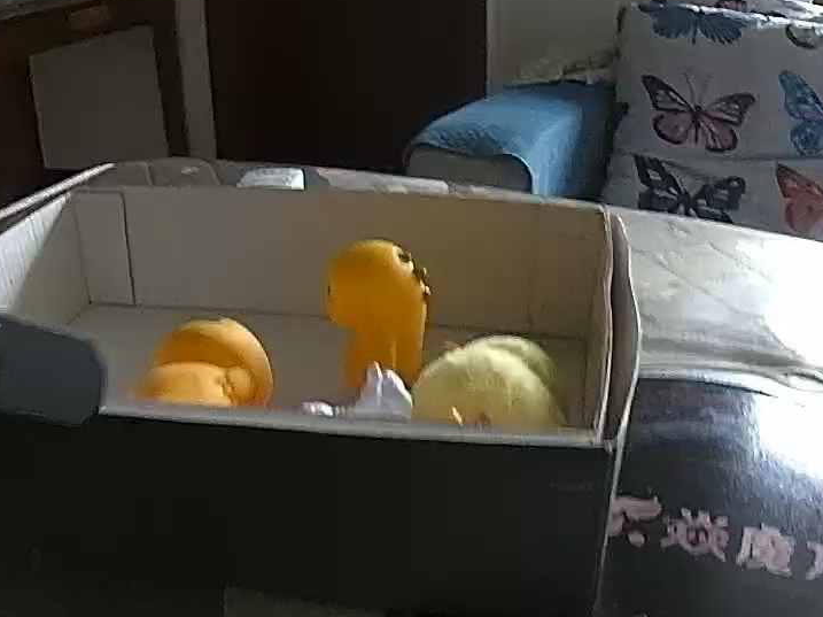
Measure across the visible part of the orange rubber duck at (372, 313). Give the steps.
Actual span ≈ 3.7 cm
Opposite edges: (330, 319), (427, 306)
Span in the image = sqrt((427 - 330)^2 + (319 - 306)^2) = 98 px
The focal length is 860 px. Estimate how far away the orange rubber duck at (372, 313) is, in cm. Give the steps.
Depth = focal length * actual span / span in the image = 860 * 3.7 / 98 = 32.5 cm
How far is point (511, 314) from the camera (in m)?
0.399
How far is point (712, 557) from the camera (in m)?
0.284
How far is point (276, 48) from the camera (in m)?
2.374
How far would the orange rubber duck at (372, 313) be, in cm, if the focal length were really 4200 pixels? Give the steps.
Depth = focal length * actual span / span in the image = 4200 * 3.7 / 98 = 158.6 cm
